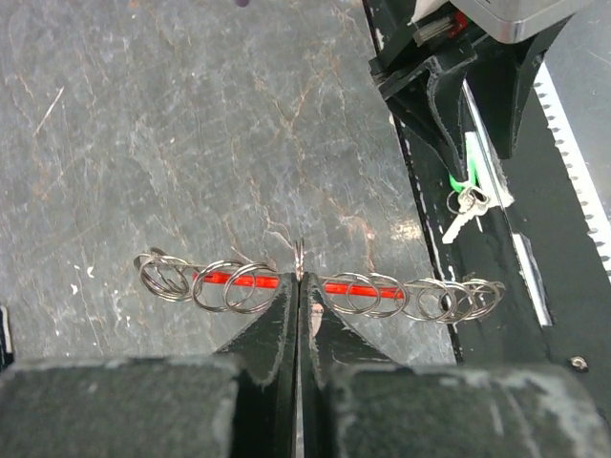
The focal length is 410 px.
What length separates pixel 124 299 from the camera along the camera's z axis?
15.86 inches

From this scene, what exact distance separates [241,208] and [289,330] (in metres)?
0.307

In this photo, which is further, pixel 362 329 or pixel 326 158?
pixel 326 158

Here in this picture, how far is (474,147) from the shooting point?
0.347 m

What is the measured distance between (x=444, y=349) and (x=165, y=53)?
1.394ft

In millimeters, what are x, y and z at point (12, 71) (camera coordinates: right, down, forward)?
(-383, -207, 535)

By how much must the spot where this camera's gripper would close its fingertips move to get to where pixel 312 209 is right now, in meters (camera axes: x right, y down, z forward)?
(0.009, -0.037, 0.225)

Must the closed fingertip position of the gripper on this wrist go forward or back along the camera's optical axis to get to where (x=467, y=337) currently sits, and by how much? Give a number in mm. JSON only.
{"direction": "forward", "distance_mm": 163}

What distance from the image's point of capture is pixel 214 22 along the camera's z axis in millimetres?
463

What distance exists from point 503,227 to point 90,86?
47.7cm

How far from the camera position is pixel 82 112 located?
482mm

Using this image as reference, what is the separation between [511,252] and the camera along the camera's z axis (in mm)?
319

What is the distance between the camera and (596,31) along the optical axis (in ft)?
1.124

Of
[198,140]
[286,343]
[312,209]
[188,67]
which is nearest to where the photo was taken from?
[286,343]

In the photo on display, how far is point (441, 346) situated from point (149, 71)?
0.421 metres

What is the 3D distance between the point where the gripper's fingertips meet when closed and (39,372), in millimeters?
118

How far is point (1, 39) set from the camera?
22.01 inches

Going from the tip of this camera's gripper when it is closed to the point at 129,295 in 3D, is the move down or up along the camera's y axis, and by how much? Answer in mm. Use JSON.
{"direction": "down", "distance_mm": 46}

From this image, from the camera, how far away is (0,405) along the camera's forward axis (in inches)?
1.24

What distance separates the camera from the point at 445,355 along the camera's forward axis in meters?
0.315

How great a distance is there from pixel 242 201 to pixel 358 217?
0.113 metres

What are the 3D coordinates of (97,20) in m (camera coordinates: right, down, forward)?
(-0.262, -0.263, 0.516)

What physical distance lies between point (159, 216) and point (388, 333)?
9.81 inches

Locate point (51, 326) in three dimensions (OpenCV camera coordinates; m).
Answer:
(-0.260, 0.100, 0.418)

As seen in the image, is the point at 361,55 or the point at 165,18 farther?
the point at 165,18

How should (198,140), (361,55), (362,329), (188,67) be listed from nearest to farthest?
(362,329) → (361,55) → (198,140) → (188,67)

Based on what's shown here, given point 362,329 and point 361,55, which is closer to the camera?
point 362,329
